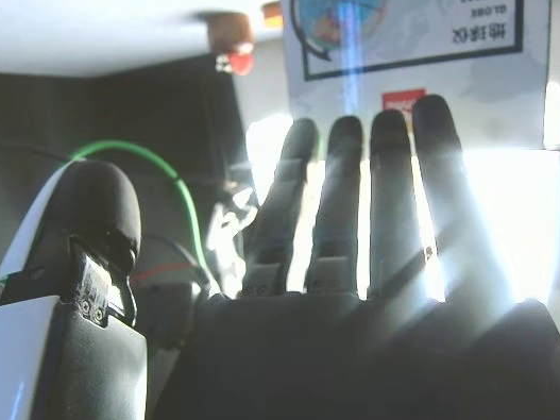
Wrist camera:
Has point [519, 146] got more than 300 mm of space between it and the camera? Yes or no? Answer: no
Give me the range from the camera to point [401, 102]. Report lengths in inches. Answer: 8.4 in
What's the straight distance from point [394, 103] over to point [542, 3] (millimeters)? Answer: 88 mm
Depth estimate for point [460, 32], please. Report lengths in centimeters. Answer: 19.2 cm
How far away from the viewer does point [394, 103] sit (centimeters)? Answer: 21.5 cm
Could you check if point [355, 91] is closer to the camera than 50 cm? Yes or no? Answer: yes
